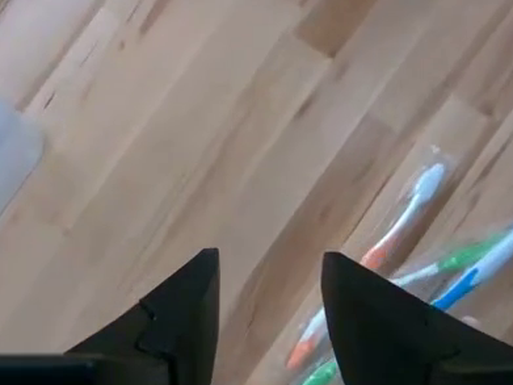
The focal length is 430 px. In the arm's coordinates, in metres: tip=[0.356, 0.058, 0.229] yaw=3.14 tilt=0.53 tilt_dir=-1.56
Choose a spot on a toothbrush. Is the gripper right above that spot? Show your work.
Toothbrush: pixel (512, 243)
Where the gripper would land: (250, 280)
Offset right in the picture: about 0.185 m
Offset up in the picture: about 0.023 m
Picture right, in the arm's axes = (cos(yaw), sin(yaw)) = (cos(3.14), sin(3.14)) = (-1.000, 0.002)
Picture up, in the arm's axes = (-sin(yaw), cos(yaw)) = (-0.002, -1.000)
Move = offset right * picture right + offset up * picture up = 0.185 * (-1.000, 0.002) + 0.023 * (-0.002, -1.000) = (-0.185, -0.023) m
Target = tip + move = (0.356, 0.058) + (-0.185, -0.023) = (0.171, 0.035) m
Length of the move = sqrt((-0.185)^2 + (-0.023)^2) = 0.186 m
Lined up (within 0.02 m)? 0.186 >= 0.02, so no
